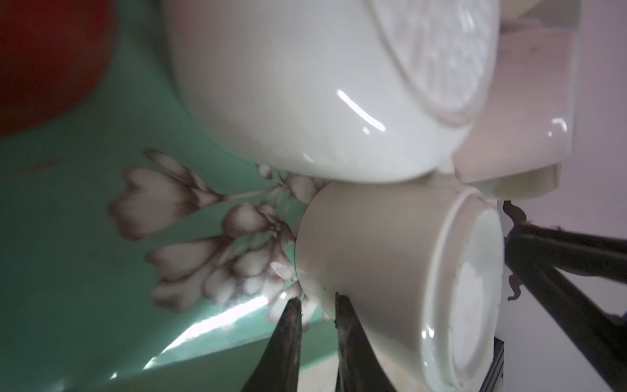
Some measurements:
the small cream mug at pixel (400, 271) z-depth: 8.0 cm
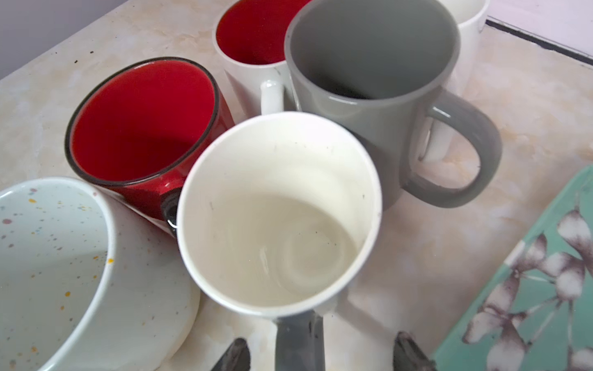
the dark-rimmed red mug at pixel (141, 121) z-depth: 20.5 cm
